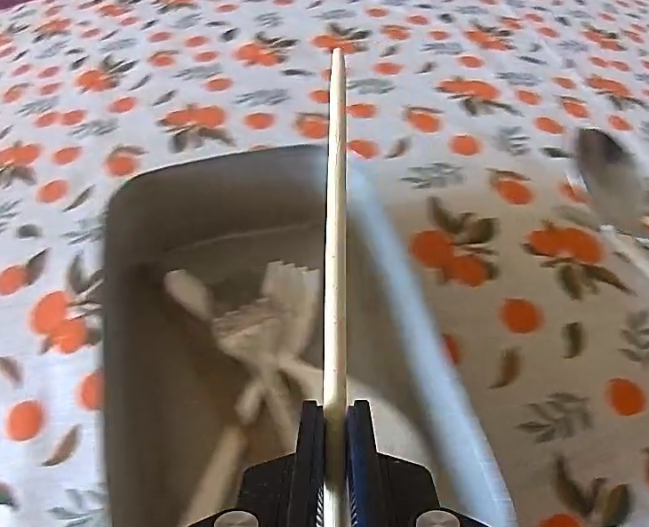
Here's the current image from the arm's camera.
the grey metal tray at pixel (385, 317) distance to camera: 26cm
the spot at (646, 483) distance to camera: 20cm
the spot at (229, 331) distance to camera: 24cm
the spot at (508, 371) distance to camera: 24cm
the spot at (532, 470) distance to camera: 21cm
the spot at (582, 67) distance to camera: 43cm
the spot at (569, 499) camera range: 20cm
